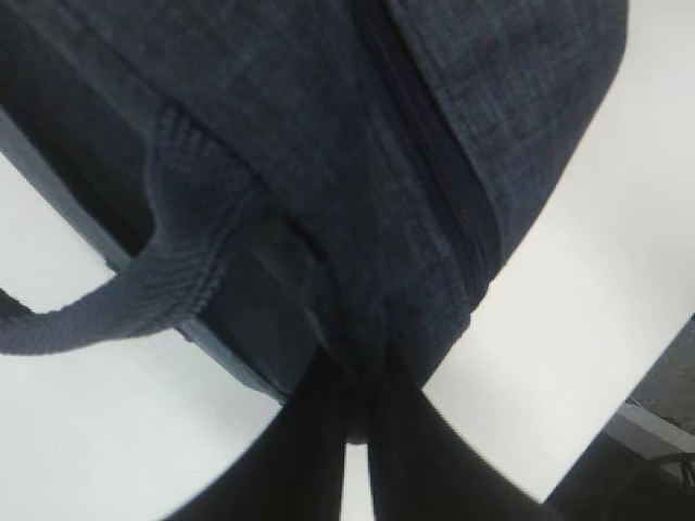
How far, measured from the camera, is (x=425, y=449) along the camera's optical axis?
7.8 cm

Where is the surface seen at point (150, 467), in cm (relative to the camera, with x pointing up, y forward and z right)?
(-8.7, 21.1, -7.9)

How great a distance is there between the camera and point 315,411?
8.8cm

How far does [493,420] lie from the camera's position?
0.222 m

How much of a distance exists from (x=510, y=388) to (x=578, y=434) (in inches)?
1.35

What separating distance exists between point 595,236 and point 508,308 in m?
0.053

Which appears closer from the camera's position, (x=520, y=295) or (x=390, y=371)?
(x=390, y=371)

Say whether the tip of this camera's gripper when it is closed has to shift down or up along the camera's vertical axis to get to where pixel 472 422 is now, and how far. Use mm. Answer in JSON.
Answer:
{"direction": "down", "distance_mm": 41}

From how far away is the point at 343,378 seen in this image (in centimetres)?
10.1

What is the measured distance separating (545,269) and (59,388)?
20.8 centimetres

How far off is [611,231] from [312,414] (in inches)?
7.93

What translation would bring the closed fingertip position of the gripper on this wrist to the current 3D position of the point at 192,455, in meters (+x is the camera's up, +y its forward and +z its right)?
(-0.051, 0.094, -0.065)

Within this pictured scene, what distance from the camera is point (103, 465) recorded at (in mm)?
209

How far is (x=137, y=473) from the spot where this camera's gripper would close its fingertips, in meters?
0.137

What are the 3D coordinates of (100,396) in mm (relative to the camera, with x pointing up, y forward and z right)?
(-60, 213, -99)

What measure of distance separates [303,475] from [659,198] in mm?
235

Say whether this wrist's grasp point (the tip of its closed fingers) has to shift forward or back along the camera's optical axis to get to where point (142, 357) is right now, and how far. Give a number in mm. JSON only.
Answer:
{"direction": "forward", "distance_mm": 97}

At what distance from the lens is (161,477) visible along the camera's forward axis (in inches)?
8.30

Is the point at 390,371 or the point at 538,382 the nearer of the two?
the point at 390,371

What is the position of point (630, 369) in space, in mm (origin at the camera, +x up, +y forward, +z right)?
(-53, 230, 120)

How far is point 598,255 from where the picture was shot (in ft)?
0.785

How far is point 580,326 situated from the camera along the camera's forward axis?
0.233 meters

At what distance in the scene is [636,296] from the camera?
237 millimetres

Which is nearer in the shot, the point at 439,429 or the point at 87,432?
the point at 439,429

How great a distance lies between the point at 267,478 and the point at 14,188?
216 mm
